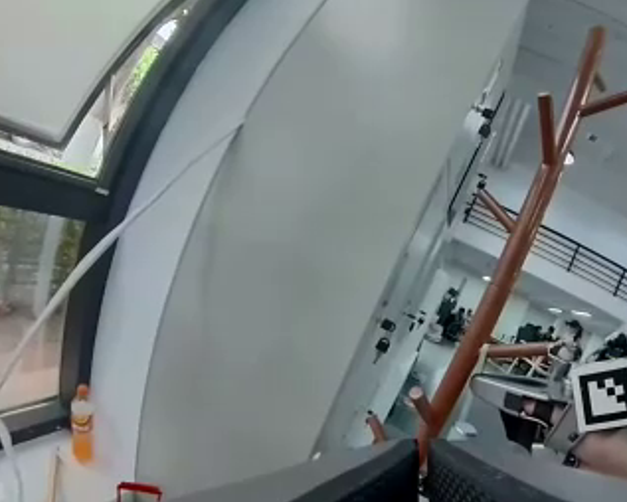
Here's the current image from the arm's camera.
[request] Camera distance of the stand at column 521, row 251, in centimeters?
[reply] Approx. 32.5 centimeters.
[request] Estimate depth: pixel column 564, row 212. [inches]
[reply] Approx. 168.2 inches.
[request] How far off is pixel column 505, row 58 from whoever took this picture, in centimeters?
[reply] Approx. 50.9 centimeters.
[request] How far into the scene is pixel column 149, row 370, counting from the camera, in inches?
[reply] Approx. 27.1 inches.
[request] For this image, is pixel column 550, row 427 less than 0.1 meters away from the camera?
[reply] Nope.
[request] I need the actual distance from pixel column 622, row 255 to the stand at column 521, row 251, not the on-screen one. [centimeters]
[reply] Approx. 641.3 centimeters.
